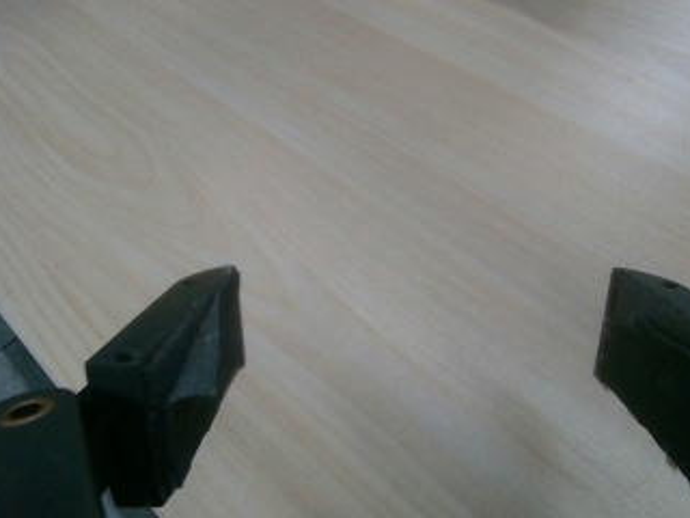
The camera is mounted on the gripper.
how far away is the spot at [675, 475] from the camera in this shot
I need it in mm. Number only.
114
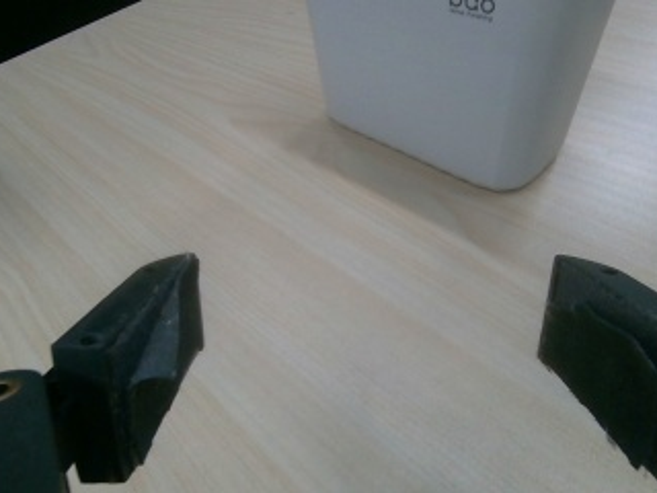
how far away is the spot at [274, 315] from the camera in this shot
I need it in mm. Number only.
204
